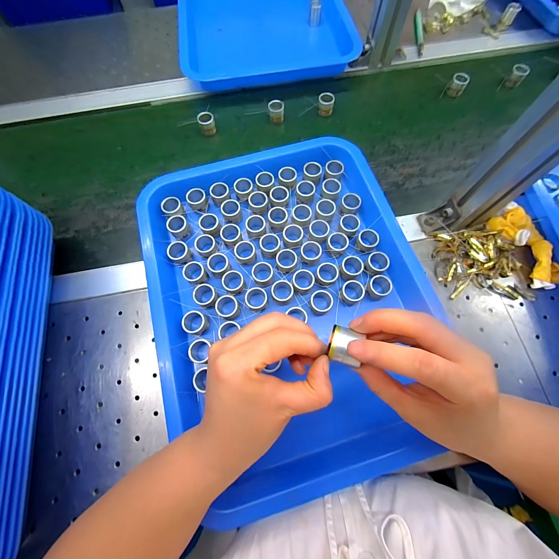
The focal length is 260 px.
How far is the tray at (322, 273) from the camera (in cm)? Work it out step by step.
Edge pixels: (250, 153), (335, 492)
Real size across the view: about 40.0 cm
Apparent size = sqrt((335 - 250)^2 + (492 - 153)^2) = 349 px
Depth = focal length * real size / apparent size = 260 * 40.0 / 349 = 29.8 cm
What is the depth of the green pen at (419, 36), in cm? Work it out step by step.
Edge pixels: (418, 8), (420, 57)
Real size across the view: about 9.2 cm
Apparent size = sqrt((420 - 418)^2 + (57 - 8)^2) = 49 px
Depth = focal length * real size / apparent size = 260 * 9.2 / 49 = 48.8 cm
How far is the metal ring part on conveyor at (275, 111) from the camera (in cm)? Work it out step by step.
Edge pixels: (275, 99), (275, 123)
Real size across the view: about 3.9 cm
Apparent size = 123 - 99 = 24 px
Depth = focal length * real size / apparent size = 260 * 3.9 / 24 = 42.2 cm
